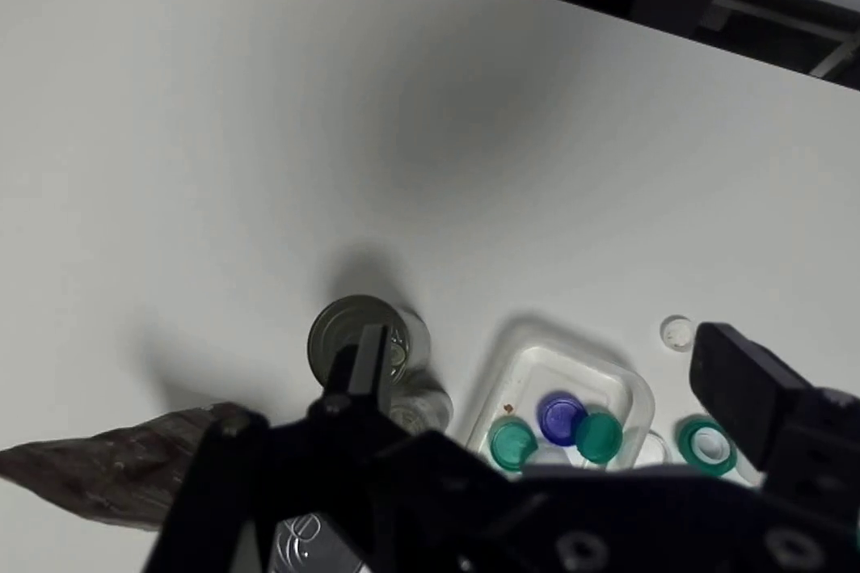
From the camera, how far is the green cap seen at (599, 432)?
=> 44.7 cm
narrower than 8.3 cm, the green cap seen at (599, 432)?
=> yes
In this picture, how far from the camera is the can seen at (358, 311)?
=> 39.0 cm
